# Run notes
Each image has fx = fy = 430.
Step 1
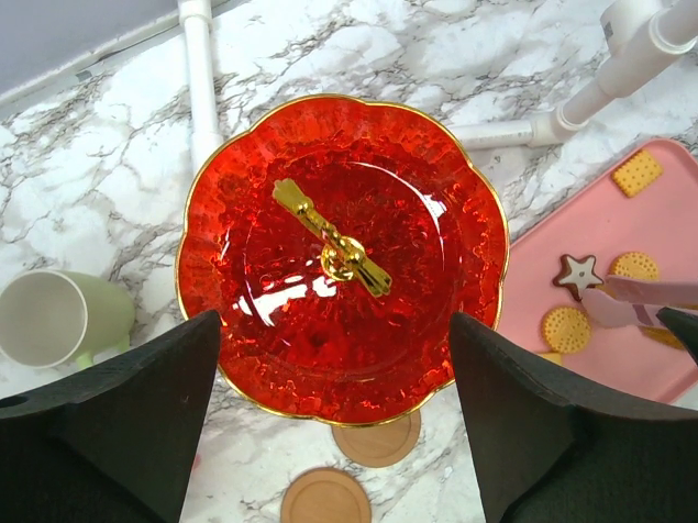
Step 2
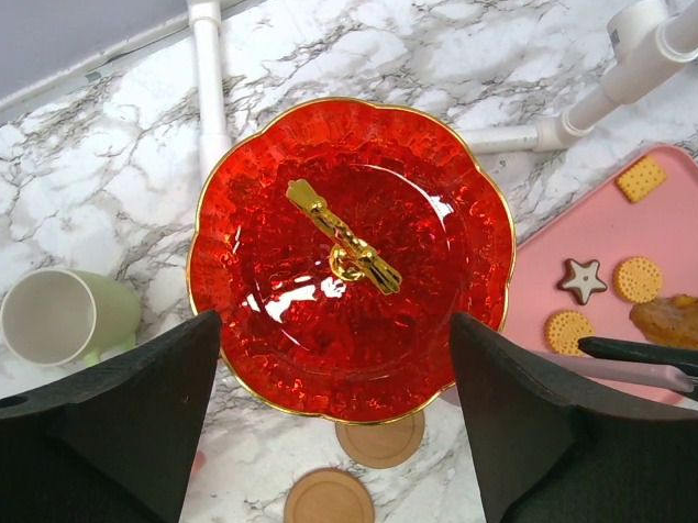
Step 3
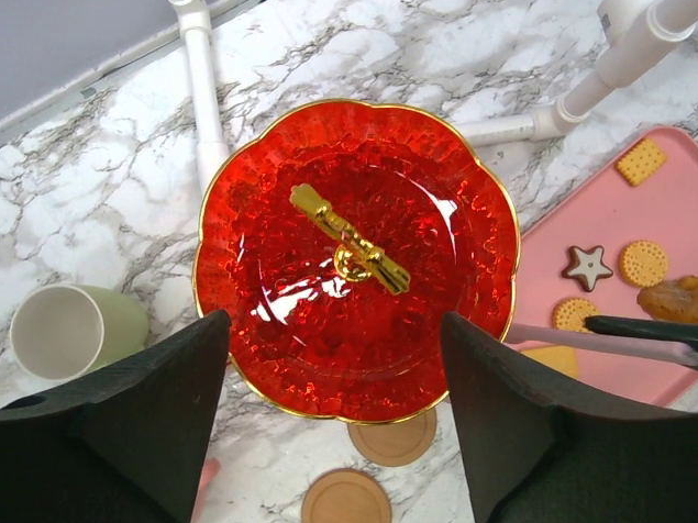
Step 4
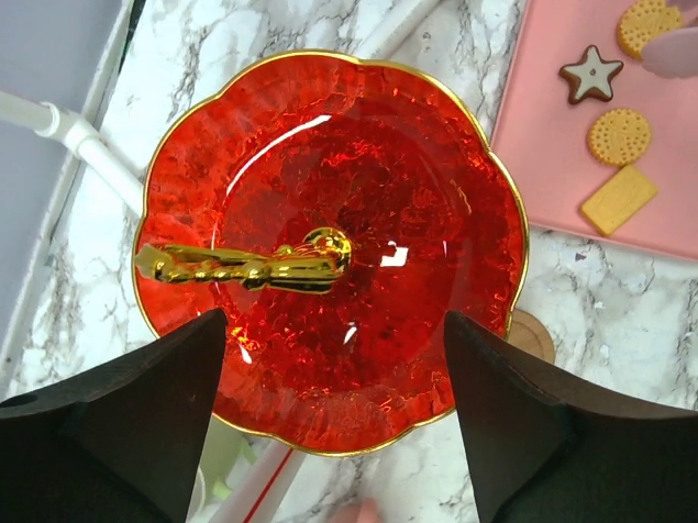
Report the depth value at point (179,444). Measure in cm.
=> 10.9 cm
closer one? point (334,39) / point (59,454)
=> Point (59,454)
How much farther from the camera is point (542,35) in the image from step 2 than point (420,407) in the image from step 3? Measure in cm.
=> 27.9 cm
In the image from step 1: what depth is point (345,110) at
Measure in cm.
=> 21.6 cm
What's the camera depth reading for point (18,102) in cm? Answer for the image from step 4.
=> 38.2 cm
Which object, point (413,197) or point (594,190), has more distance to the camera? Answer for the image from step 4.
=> Point (594,190)
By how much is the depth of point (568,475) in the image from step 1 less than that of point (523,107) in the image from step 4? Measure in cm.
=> 31.3 cm
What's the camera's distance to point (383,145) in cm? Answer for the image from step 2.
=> 22.5 cm
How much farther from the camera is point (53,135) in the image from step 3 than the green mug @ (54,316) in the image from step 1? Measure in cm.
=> 7.4 cm
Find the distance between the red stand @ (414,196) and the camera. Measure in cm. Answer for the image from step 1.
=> 22.6 cm
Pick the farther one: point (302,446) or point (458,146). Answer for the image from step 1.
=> Point (302,446)
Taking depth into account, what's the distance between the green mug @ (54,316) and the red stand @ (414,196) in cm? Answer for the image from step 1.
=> 37.7 cm
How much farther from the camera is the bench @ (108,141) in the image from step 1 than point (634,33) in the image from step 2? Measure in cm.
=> 16.2 cm
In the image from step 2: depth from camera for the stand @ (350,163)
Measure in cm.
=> 23.0 cm
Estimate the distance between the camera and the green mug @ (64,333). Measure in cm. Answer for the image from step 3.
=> 41.1 cm
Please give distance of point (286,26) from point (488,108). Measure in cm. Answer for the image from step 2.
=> 24.4 cm
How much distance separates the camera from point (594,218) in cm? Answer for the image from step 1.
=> 44.8 cm
